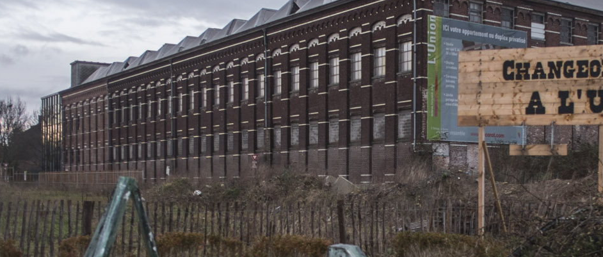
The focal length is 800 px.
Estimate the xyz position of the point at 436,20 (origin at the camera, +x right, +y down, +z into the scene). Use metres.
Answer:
(6.68, -5.32, 39.45)

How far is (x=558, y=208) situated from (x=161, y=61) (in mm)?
56143

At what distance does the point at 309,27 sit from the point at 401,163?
1232 centimetres

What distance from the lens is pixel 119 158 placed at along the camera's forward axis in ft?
250

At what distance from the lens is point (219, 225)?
1294cm

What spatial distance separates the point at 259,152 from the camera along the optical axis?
5459 cm

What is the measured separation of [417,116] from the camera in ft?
132

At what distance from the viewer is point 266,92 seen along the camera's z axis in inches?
2106

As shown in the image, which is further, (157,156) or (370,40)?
(157,156)

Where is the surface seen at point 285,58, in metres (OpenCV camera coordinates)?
(-0.96, -4.44, 51.73)

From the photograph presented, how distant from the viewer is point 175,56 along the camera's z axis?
6493cm

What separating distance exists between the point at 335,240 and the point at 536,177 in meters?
24.2

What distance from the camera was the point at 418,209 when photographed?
14330 millimetres

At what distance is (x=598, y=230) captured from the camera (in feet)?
23.9

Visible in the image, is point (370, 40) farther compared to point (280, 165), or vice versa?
point (280, 165)

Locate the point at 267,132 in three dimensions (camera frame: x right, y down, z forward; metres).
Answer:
(-2.14, 0.27, 53.73)

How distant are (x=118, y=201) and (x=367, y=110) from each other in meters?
38.7

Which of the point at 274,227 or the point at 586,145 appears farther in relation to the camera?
the point at 586,145

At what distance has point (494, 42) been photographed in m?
40.8

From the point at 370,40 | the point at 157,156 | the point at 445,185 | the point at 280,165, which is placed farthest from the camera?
the point at 157,156

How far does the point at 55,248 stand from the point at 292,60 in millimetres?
38054

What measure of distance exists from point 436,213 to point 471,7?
94.7 feet

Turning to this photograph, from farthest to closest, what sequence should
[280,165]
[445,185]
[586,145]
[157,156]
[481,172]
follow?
[157,156]
[280,165]
[586,145]
[445,185]
[481,172]
